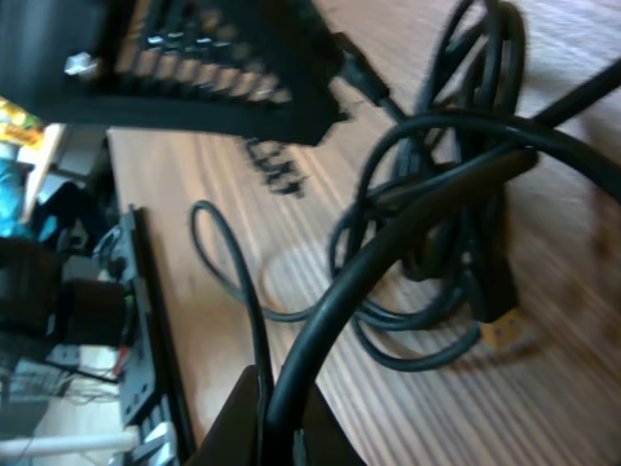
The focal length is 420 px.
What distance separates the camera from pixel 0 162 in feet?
6.443

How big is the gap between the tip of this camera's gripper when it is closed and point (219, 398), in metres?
0.239

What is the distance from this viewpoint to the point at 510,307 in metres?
0.166

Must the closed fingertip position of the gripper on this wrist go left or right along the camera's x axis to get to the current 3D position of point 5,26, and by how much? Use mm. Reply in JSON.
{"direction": "left", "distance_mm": 61}

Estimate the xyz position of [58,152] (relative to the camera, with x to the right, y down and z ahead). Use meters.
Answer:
(-1.227, -0.394, 1.947)

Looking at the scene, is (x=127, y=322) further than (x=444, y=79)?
Yes

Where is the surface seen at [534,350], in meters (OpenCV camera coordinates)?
(0.085, 0.045, 0.166)

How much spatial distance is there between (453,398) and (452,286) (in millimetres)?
48

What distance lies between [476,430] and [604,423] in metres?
0.045

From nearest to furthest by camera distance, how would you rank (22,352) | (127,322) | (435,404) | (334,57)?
(334,57) → (435,404) → (22,352) → (127,322)

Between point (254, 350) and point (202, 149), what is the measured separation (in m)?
0.223

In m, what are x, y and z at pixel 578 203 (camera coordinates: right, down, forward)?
(0.101, -0.011, 0.166)

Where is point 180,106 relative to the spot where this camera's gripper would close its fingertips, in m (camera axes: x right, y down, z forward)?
(-0.026, -0.067, 0.010)

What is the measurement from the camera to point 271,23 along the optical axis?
9.6cm

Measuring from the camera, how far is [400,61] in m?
0.246

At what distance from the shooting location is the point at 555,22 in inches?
7.35

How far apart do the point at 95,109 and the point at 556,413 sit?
7.14 inches

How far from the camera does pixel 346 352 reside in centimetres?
23.1

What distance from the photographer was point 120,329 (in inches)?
14.64

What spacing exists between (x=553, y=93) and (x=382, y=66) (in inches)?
4.05

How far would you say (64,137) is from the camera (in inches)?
75.37

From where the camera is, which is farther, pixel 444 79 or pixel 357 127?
pixel 357 127

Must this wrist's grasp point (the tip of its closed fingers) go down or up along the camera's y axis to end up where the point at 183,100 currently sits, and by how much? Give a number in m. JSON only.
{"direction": "up", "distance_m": 0.068}

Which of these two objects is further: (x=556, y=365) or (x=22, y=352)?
(x=22, y=352)

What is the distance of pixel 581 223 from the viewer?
0.164 metres

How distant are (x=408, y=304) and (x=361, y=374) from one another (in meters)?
0.045

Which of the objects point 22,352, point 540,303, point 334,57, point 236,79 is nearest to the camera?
point 236,79
